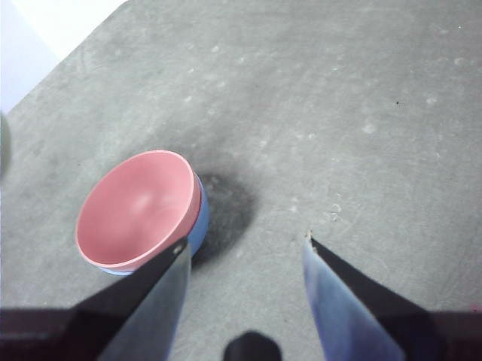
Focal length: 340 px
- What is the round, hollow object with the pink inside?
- A bowl
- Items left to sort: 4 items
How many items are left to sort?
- There are 4 items left to sort.
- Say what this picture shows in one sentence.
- A pink bowl with a blue outside sits on a grey surface, with blurry gripper fingers in the foreground.
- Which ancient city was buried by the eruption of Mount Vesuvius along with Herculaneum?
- Pompeii
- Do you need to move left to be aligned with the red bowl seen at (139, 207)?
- yes
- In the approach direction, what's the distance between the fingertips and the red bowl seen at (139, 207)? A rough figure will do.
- Looks like 29 centimetres.
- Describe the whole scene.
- A worn grey surface fills most of the view, and a bowl that is pink inside and blue outside sits on the left. Blurry dark gripper parts reach in from the bottom edge. The top left corner beyond the surface is pale.
